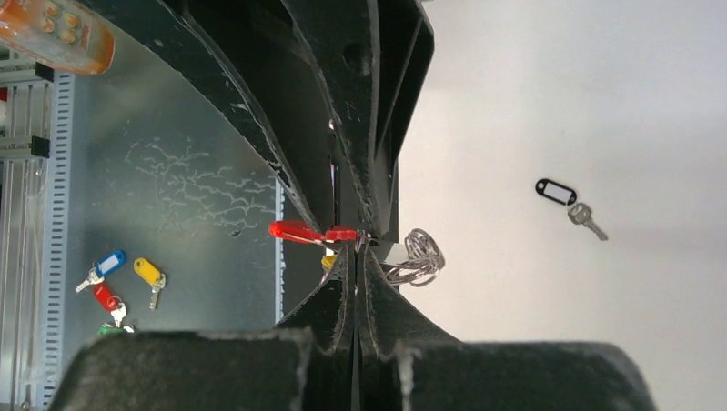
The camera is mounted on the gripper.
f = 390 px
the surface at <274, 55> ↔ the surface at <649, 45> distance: 20.8 inches
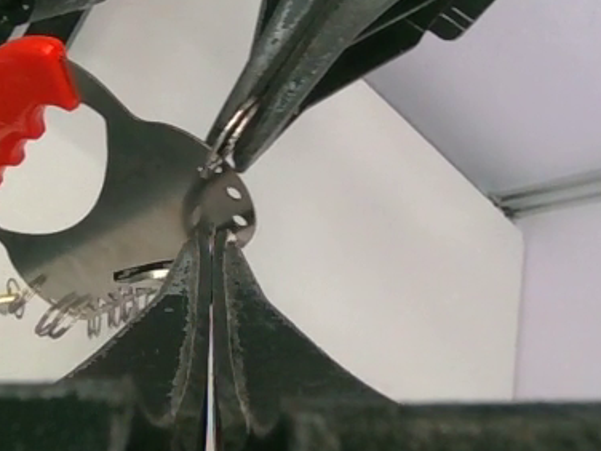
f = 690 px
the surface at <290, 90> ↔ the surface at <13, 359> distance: 15.1 inches
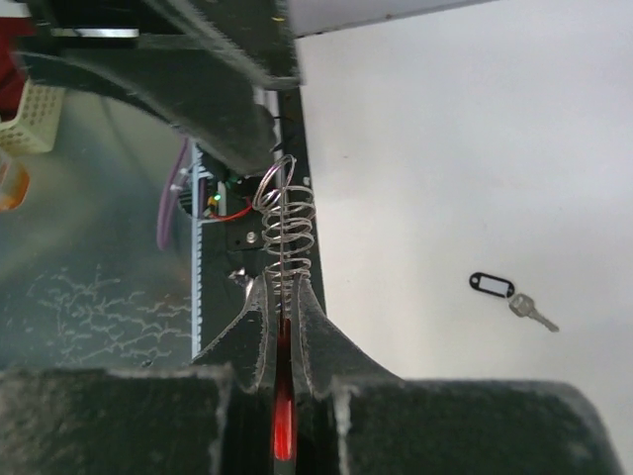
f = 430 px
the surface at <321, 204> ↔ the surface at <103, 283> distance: 12.0 inches
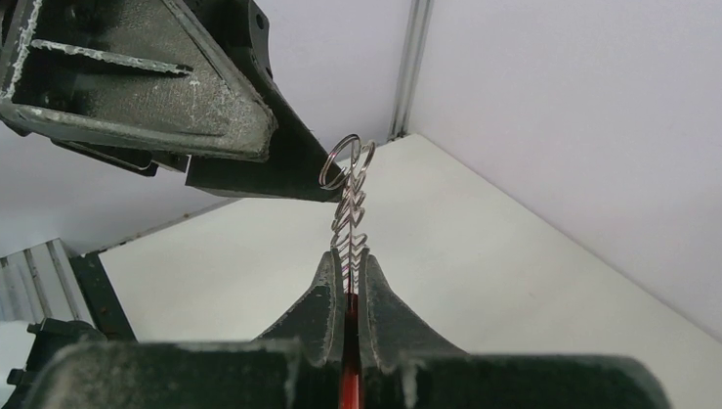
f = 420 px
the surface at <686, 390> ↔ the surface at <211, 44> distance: 29.1 inches
